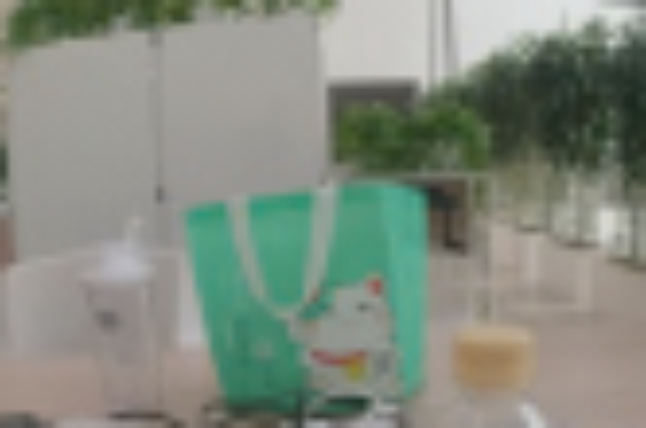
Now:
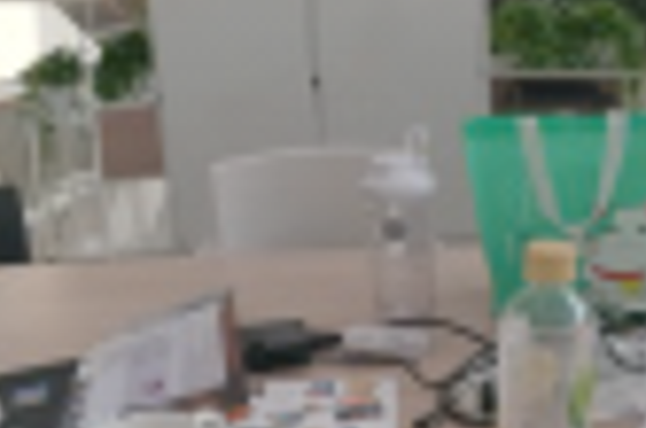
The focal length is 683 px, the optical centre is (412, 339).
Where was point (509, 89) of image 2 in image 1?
hidden
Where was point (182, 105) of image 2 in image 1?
[34, 217]
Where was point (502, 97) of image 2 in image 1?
hidden
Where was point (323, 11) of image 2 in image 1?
[169, 122]
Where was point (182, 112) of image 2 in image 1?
[33, 225]
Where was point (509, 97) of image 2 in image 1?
hidden
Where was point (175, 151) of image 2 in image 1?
[27, 264]
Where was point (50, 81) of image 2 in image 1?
out of view
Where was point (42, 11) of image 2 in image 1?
out of view
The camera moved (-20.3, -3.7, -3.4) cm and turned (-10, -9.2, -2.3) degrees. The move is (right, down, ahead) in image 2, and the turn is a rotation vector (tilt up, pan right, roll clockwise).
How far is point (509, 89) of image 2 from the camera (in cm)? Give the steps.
Same point in image 1: hidden, so can't triangulate
Estimated depth ≈ 309.1 cm
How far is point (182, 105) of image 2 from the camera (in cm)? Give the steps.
Same point in image 1: (34, 217)
Lens distortion: too large to triangulate
Estimated depth ≈ 298.0 cm
